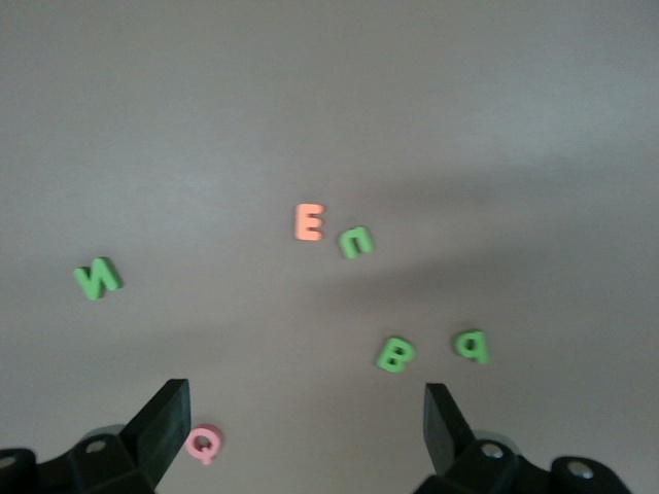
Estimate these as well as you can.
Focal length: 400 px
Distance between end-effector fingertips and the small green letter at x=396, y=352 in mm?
218 mm

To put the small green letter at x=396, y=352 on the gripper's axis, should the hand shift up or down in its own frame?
down

